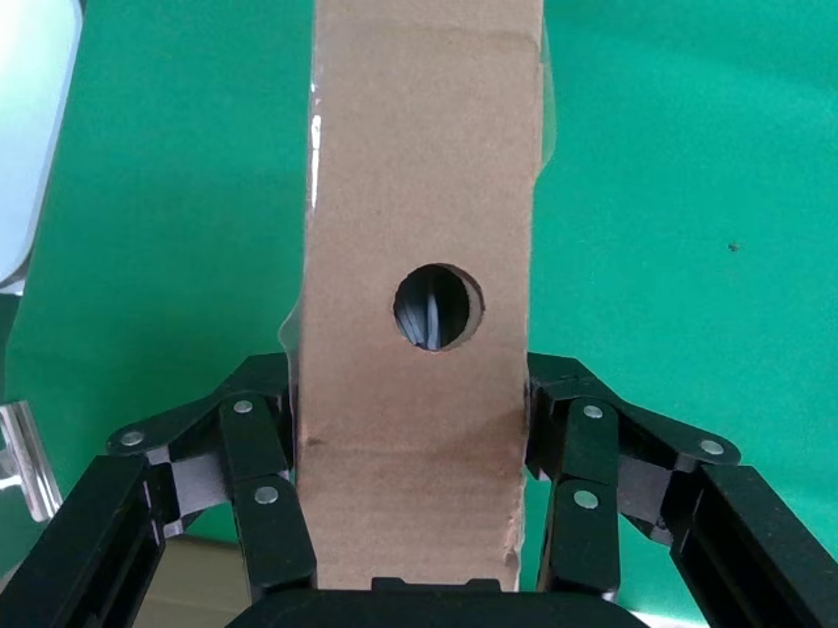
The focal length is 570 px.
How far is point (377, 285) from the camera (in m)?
0.12
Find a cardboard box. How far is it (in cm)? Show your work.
Location: (426, 64)
Opposite edges: (302, 286), (528, 298)
Size in pixels = sqrt((528 - 302)**2 + (298 - 286)**2) = 226 px
Physical size ~ 4.9 cm
Distance from the camera = focal length * physical size / size in pixels = 570 * 4.9 / 226 = 12.4 cm
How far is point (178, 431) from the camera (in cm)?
11.1
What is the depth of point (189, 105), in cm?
39.9
